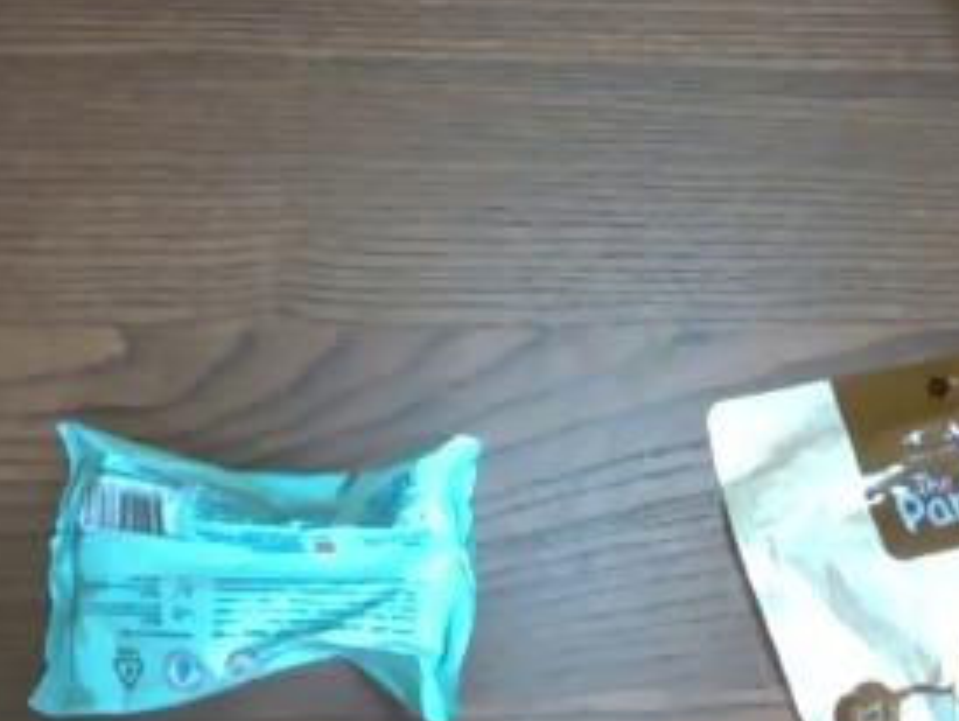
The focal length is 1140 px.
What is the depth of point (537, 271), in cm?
37.2
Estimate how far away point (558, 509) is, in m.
0.367
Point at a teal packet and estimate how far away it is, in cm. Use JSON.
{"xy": [232, 575], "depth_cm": 32.0}
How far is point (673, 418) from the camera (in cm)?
37.6
